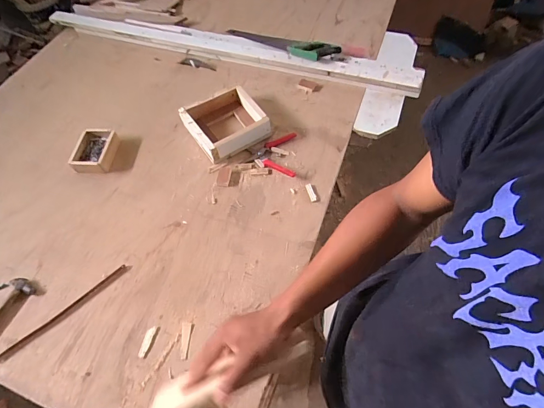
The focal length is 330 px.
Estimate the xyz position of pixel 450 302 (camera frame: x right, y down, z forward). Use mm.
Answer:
(159, 88, 296)

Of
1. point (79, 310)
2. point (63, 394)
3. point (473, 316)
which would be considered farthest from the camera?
point (79, 310)

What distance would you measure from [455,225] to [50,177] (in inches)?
41.06

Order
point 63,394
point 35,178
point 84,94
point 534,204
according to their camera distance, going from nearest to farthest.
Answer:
point 534,204 → point 63,394 → point 35,178 → point 84,94

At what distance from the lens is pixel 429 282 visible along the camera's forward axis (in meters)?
0.339

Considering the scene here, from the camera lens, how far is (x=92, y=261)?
2.614 ft

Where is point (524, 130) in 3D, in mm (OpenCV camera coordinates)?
(180, -52, 238)

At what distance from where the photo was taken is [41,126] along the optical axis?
1.042m

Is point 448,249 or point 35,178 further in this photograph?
point 35,178

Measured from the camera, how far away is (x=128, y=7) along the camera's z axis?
4.450 feet

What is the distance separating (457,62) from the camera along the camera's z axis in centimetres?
192.5

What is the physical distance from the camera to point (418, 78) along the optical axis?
38.40 inches

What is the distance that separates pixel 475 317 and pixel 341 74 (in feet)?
2.981

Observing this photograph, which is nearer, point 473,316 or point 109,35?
point 473,316

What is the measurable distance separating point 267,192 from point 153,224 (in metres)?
0.300

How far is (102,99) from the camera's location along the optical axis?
1.095 metres

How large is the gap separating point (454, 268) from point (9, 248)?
97.9 centimetres

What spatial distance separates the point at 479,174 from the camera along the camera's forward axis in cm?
27.3

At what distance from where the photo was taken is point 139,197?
0.866 meters

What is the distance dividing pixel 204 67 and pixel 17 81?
605mm

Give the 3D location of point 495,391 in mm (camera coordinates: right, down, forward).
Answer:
(164, 138, 244)

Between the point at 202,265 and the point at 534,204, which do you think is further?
the point at 202,265

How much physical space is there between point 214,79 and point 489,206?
3.439 ft
